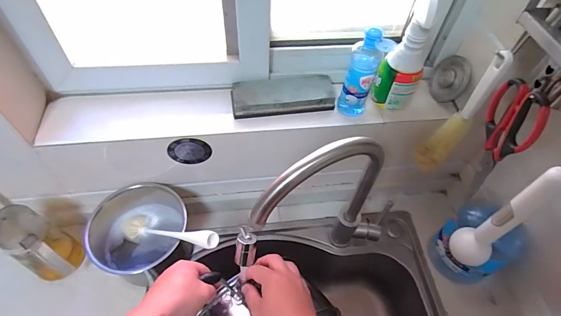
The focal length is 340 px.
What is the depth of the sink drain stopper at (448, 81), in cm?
63.3
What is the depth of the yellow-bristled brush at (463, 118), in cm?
56.3
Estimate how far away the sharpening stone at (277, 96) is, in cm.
61.0
